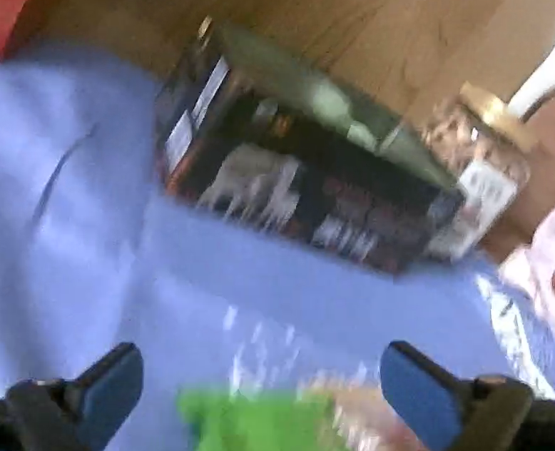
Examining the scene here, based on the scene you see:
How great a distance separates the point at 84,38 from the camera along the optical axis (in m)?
0.395

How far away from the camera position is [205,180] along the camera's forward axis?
30.0 cm

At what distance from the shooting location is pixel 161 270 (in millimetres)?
249

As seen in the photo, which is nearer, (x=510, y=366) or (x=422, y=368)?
(x=422, y=368)

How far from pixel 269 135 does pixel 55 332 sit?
0.523 feet

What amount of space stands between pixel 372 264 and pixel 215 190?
13.9 cm

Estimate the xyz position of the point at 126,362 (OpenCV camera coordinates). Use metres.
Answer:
(-0.036, 0.032, 0.120)

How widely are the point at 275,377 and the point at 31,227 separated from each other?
0.130 m

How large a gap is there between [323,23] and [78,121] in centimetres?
24.6

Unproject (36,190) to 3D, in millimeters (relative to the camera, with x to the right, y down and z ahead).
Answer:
(-114, -17, 232)

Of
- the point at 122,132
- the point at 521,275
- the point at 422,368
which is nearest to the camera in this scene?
the point at 422,368

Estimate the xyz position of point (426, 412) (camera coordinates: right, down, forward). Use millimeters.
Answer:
(33, 41, 110)

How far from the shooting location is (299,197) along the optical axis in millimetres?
324

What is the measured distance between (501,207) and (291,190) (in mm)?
241

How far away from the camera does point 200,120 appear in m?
0.290

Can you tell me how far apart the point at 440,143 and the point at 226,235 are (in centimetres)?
23.8

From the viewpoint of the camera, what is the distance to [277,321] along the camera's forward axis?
0.273 metres

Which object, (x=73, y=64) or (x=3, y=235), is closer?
(x=3, y=235)

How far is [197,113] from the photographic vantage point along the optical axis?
0.299 meters

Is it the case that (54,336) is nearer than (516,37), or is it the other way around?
(54,336)

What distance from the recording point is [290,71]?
0.382 m

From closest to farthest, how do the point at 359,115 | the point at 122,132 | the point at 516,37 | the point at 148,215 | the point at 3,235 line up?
the point at 3,235, the point at 148,215, the point at 122,132, the point at 359,115, the point at 516,37

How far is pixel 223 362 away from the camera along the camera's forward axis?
0.230 meters
